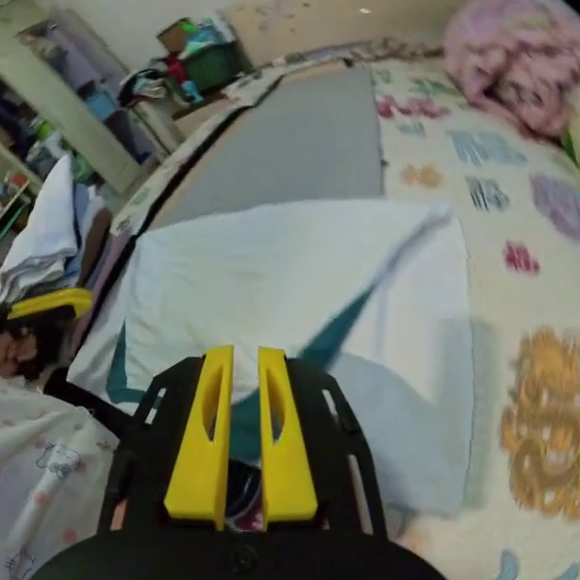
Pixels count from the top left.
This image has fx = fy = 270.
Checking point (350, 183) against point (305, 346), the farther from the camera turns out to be point (350, 183).
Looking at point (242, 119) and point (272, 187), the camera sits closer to point (272, 187).
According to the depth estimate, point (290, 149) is 69.8 cm from the camera.
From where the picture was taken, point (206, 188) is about 74.2 cm away.
